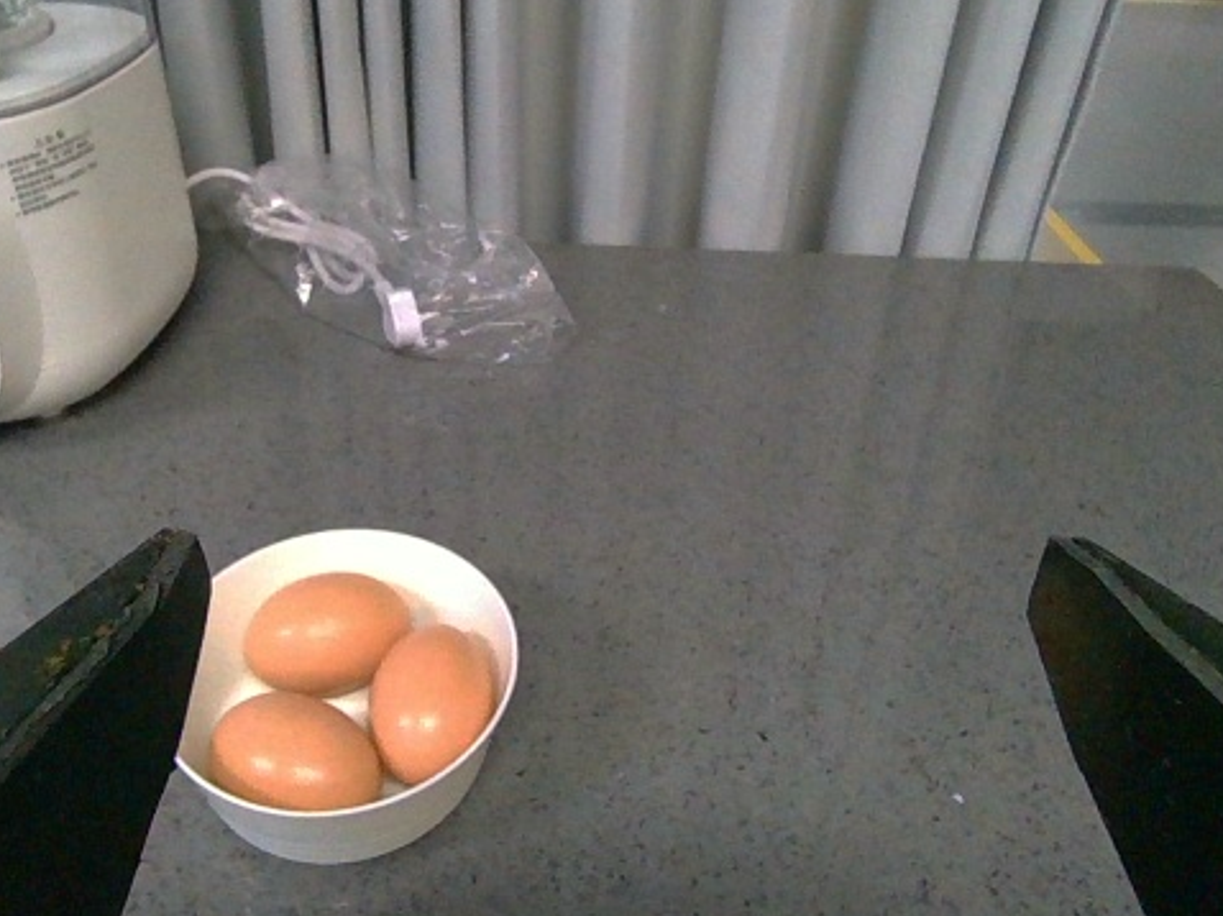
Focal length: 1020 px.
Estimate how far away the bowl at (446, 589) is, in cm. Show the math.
Physical size ≈ 11.5 cm
Edges: (317, 862), (383, 534)
Size in pixels = sqrt((383 - 317)^2 + (862 - 534)^2) = 335 px
Distance from the camera = focal length * physical size / size in pixels = 1020 * 11.5 / 335 = 35.0 cm
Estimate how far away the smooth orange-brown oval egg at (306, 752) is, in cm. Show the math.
Physical size ≈ 5.1 cm
Edges: (211, 752), (374, 752)
Size in pixels = 374 - 211 = 163 px
Distance from the camera = focal length * physical size / size in pixels = 1020 * 5.1 / 163 = 31.9 cm
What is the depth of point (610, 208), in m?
0.732
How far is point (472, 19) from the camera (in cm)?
65.2
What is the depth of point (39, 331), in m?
0.476
